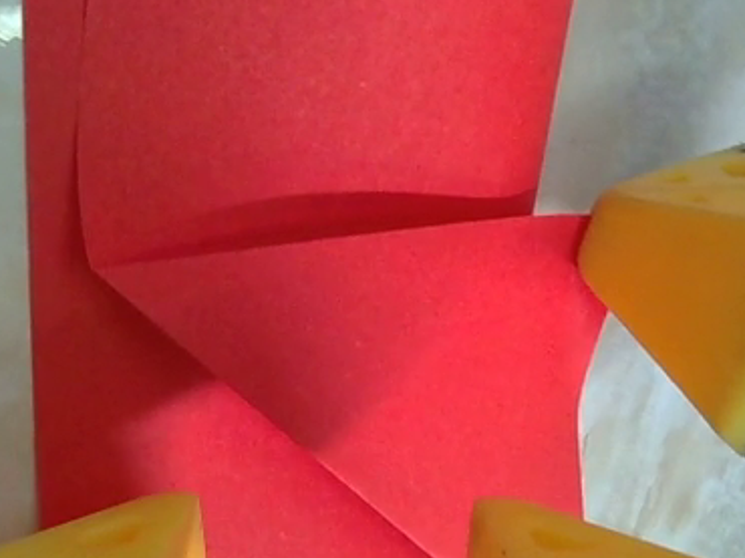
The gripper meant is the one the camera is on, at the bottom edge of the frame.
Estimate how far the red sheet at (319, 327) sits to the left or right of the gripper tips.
Left: 3 millimeters
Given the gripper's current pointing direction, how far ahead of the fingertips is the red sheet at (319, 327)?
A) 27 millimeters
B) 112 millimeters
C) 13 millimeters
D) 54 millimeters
A
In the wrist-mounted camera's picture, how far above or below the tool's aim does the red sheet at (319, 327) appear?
Up: 12 millimeters
